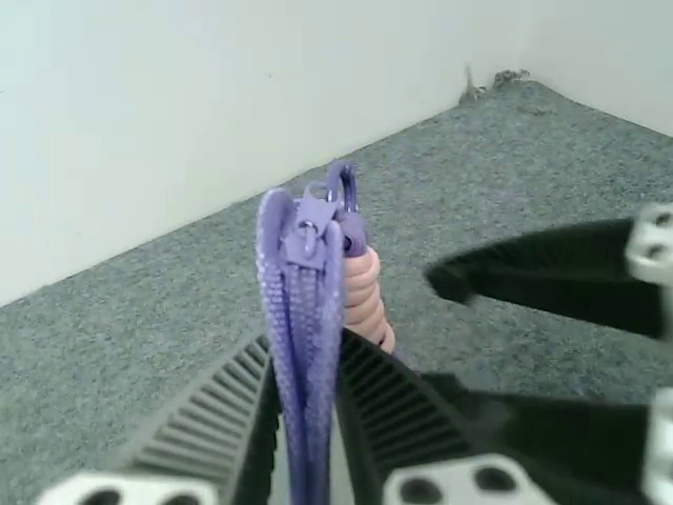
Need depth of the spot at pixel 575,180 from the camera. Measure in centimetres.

It's roughly 56 cm from the lens.

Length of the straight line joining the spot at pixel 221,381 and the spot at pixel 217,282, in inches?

Just about 15 in.

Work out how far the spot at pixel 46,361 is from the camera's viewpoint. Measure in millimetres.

That's 409 mm.

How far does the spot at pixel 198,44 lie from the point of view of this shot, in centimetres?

45 cm or so.

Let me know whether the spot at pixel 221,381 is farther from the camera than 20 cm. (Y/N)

N

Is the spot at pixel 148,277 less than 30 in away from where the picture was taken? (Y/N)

Y

